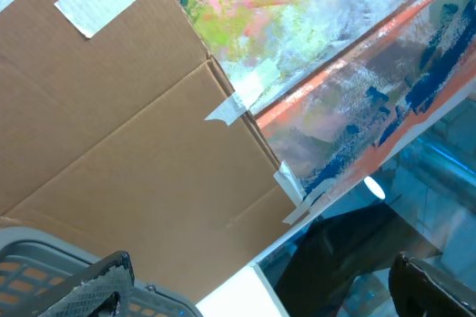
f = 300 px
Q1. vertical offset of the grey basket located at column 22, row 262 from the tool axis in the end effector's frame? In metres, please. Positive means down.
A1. 0.194

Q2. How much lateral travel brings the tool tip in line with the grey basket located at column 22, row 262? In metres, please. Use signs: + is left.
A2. 0.291

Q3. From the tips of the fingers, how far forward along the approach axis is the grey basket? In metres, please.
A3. 0.197

